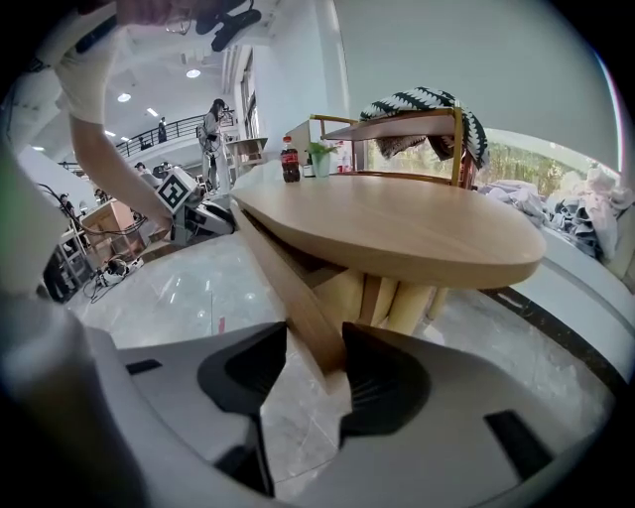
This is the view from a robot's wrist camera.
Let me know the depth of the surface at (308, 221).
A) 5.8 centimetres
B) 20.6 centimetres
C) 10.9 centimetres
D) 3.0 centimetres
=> C)
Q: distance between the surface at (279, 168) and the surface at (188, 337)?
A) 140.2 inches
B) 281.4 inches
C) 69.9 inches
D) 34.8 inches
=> C)
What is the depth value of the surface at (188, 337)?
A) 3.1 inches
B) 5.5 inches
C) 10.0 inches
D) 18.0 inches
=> D)
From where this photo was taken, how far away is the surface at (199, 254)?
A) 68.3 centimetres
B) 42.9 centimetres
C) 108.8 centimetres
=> C)
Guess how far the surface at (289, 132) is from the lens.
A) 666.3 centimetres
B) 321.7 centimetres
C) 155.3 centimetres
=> C)
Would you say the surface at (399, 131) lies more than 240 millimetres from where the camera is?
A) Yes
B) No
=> A)
